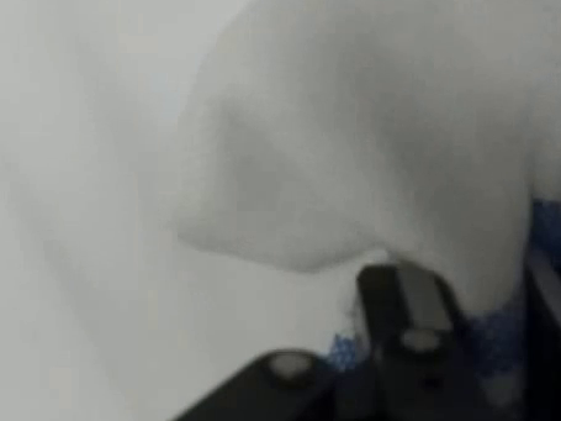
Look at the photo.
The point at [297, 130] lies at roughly 0.156 m from the camera.
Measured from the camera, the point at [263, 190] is 0.166 m away.
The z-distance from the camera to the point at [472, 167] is 0.152 m.
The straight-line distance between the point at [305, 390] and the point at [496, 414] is 0.024 m.
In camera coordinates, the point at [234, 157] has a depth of 0.163 m.
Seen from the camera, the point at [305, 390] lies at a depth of 0.115 m.
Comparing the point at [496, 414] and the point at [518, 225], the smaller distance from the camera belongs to the point at [496, 414].
